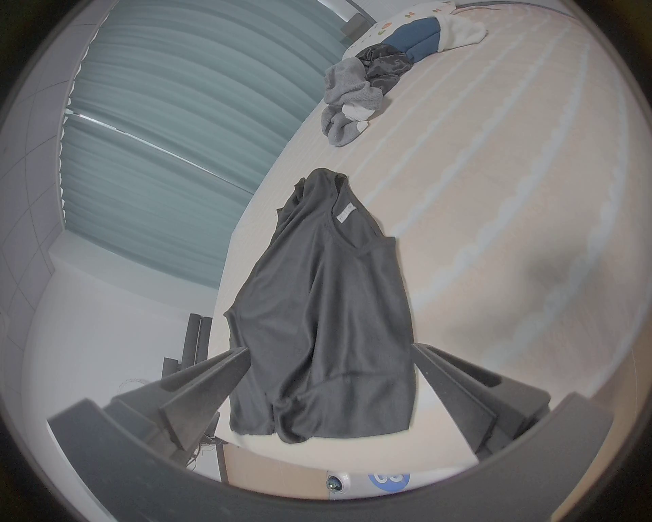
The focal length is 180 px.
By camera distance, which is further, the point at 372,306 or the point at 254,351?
the point at 254,351

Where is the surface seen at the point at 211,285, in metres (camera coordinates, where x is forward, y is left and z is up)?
(2.306, 1.684, -0.349)

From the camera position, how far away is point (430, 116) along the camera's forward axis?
0.613 feet

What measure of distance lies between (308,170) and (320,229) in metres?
0.276

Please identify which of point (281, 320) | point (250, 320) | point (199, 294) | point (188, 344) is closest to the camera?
point (281, 320)

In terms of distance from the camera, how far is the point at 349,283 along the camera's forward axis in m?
0.208

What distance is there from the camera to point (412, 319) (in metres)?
0.142

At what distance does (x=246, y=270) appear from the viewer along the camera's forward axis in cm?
60.0

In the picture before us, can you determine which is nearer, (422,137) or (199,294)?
(422,137)

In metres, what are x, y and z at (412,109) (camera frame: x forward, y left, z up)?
(0.219, -0.148, 0.256)

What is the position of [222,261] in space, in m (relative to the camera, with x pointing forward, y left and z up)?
(2.044, 1.314, 0.006)

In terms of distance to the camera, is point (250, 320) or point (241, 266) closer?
point (250, 320)

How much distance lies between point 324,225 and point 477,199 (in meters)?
0.216

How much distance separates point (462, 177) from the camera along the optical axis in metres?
0.139

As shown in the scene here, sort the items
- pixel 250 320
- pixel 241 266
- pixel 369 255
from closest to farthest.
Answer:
pixel 369 255, pixel 250 320, pixel 241 266

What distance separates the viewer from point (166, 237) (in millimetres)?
1577

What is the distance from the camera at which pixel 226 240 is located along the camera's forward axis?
1.847 meters

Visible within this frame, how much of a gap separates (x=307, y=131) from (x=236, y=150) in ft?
2.907

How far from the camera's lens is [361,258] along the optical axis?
0.206 metres

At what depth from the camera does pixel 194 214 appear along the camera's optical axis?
1518 mm

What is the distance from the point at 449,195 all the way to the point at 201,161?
5.870ft

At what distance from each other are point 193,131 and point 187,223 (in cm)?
95.2

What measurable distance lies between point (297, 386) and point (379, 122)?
0.458 m
